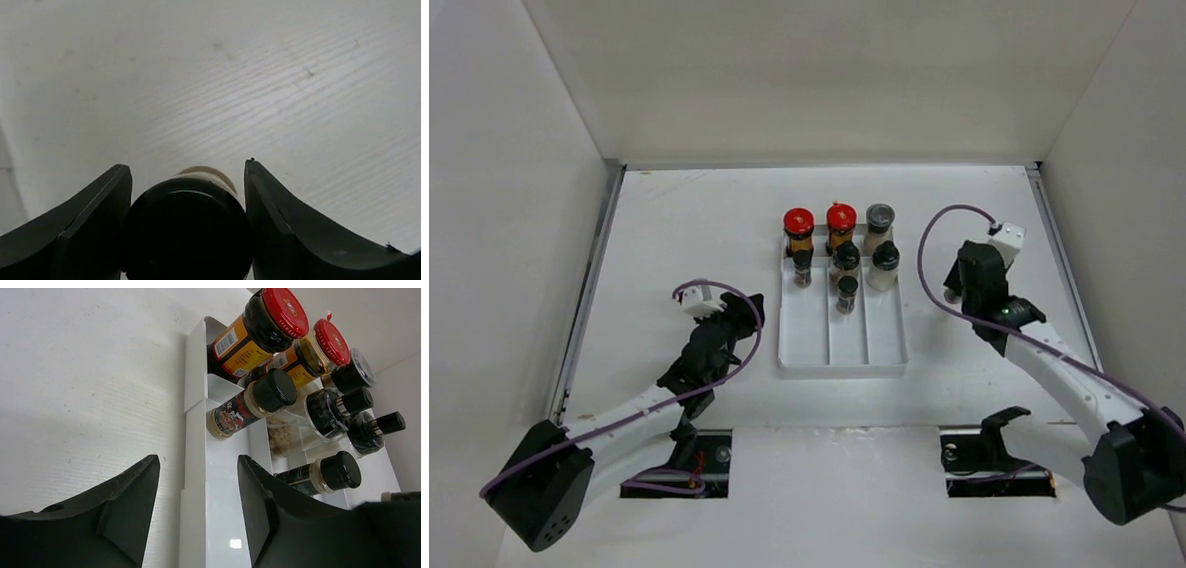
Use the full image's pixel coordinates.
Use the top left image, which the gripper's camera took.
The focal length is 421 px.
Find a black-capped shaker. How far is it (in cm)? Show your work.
Pixel: (186, 257)
Edges: (127, 278), (245, 213)
Size in the image = sqrt((245 - 127)^2 + (278 - 213)^2) = 135 px
Physical size: about 3.9 cm
Distance from the camera = focal length * physical size / size in the image = 421 * 3.9 / 135 = 12.2 cm
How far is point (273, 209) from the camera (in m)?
0.099
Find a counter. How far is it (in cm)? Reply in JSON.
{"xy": [307, 19], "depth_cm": 29.2}
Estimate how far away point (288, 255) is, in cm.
7.6
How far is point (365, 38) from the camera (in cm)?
28.5
